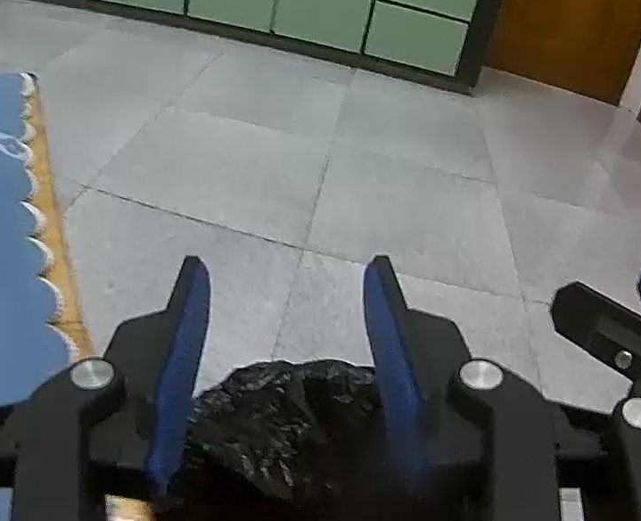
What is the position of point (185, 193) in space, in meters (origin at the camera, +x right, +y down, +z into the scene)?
(-0.299, -0.145, 1.191)

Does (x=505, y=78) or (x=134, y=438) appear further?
(x=505, y=78)

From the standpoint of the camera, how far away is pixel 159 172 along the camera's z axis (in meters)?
1.23

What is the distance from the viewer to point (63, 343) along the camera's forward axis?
0.746 feet

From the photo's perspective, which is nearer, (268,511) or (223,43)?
(268,511)

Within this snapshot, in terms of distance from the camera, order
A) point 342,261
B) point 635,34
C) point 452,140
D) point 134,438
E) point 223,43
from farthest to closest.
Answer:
point 635,34
point 223,43
point 452,140
point 342,261
point 134,438

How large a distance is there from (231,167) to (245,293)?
43.6cm

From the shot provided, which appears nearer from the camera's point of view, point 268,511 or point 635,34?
point 268,511

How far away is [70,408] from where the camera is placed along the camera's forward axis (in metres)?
0.07

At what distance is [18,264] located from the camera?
251mm

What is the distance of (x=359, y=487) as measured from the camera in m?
0.52

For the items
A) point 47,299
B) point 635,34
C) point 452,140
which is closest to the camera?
point 47,299

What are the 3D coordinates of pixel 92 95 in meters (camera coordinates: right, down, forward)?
(-0.673, -0.467, 1.459)

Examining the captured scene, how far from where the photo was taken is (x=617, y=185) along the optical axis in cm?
170.1

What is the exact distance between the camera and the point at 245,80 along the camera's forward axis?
174.0 cm

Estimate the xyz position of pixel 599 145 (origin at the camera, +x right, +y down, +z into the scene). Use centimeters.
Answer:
(112.5, -40.6, 196.3)

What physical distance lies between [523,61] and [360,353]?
208.6 centimetres

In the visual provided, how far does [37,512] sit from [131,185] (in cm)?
119.2

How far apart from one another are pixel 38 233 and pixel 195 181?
97.6 centimetres

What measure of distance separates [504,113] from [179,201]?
4.501 feet

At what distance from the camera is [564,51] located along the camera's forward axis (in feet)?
7.82

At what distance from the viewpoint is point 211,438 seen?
1.387 ft

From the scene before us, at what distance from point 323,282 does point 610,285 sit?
73.9cm
